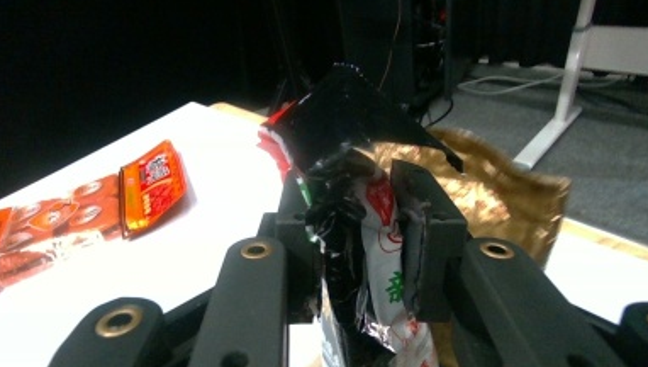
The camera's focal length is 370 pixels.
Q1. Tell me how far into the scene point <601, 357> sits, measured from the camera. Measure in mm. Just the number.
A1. 49

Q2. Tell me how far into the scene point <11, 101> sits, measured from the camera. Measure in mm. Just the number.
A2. 1000

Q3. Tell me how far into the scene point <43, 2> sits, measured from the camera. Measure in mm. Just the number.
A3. 987

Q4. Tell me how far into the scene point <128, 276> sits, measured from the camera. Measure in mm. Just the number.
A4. 389

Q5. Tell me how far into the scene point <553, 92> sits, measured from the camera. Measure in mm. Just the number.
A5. 1731

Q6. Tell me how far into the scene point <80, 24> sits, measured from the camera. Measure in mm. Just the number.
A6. 1074

